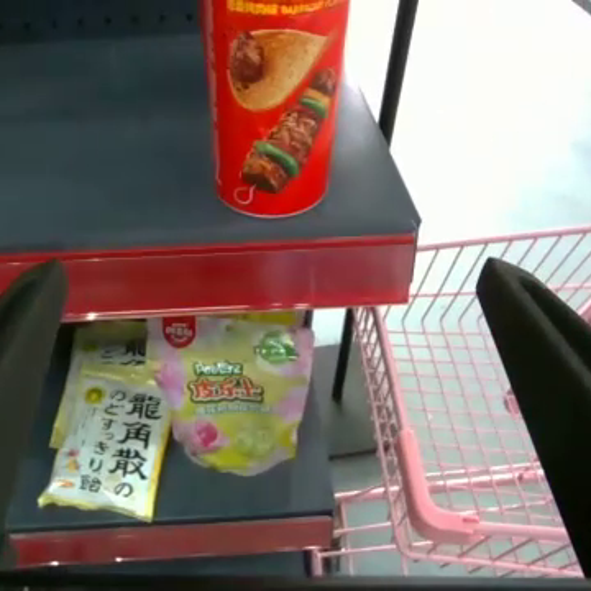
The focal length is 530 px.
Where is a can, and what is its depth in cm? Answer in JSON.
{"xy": [274, 40], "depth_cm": 22.6}
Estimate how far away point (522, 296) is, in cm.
10.8
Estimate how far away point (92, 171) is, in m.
0.333
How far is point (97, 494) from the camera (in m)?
0.616
